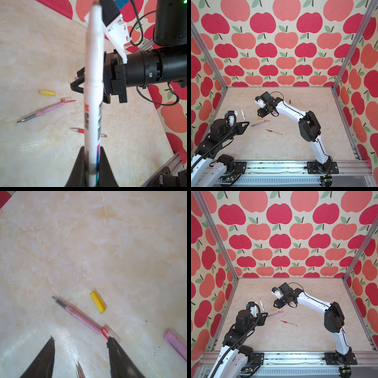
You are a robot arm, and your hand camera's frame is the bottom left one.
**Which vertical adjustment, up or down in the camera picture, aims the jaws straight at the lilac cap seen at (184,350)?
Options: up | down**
down

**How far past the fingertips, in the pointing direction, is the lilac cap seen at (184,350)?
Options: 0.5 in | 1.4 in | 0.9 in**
1.4 in

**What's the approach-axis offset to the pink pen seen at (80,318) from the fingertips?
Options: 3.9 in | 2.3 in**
3.9 in

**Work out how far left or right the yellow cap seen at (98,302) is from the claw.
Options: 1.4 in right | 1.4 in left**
1.4 in right

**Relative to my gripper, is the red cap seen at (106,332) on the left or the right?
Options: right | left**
right

